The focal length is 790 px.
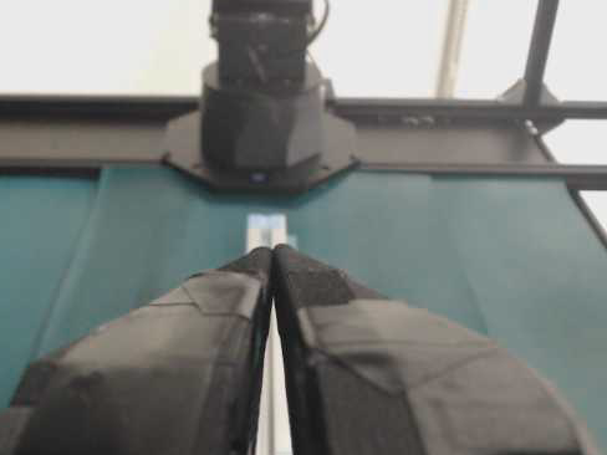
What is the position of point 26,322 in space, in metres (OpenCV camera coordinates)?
(-0.184, 0.064, 0.521)

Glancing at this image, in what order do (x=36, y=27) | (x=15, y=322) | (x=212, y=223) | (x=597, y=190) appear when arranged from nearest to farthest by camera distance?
(x=15, y=322)
(x=212, y=223)
(x=597, y=190)
(x=36, y=27)

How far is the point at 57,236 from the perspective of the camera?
24.52 inches

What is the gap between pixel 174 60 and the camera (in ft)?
4.862

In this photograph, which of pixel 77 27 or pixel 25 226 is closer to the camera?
pixel 25 226

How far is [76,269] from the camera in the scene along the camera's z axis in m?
0.560

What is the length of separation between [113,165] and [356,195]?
0.221 metres

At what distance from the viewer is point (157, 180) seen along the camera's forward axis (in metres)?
0.685

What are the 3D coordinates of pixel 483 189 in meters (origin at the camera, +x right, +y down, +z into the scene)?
(0.166, -0.035, 0.737)

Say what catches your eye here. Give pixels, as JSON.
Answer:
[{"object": "rail", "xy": [265, 229]}]

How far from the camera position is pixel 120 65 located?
1.481 meters

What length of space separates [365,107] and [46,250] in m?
0.417

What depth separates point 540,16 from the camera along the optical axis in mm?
897

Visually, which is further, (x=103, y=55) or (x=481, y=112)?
(x=103, y=55)

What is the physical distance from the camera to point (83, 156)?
2.433 ft

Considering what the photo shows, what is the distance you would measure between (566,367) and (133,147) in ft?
1.472

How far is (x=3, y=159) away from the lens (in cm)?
72.4

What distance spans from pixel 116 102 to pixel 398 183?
33.5cm
